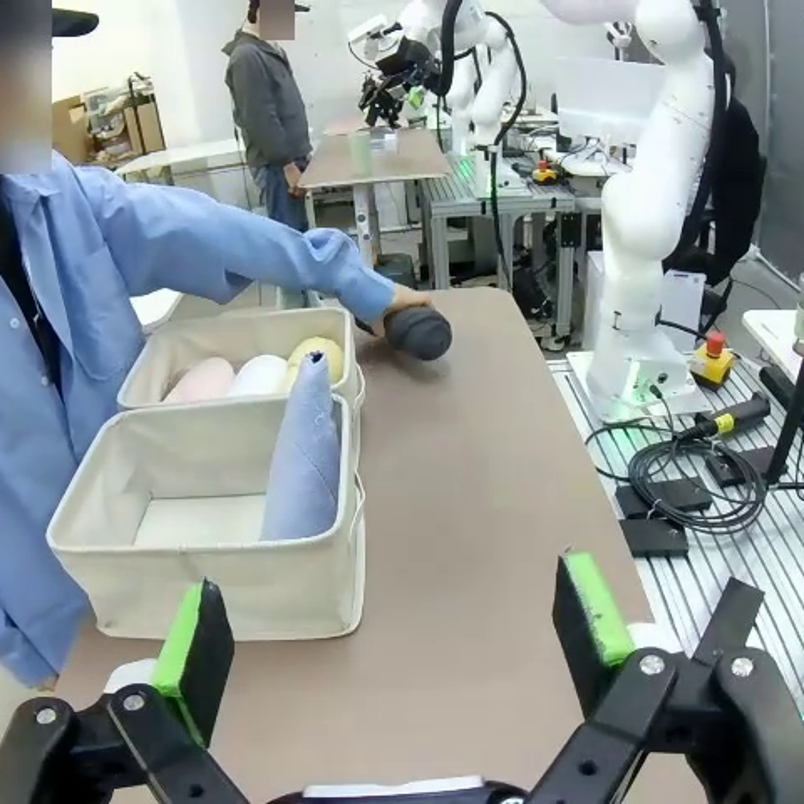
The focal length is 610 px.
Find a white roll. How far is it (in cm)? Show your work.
Pixel: (258, 377)
Edges: (237, 377), (285, 374)
Span in pixels = sqrt((285 - 237)^2 + (377 - 374)^2) = 48 px
Real span: about 6.8 cm
Depth = focal length * real span / span in pixels = 610 * 6.8 / 48 = 86.4 cm
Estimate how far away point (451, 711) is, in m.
0.476
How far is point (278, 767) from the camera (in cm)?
45.1
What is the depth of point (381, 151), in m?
2.562
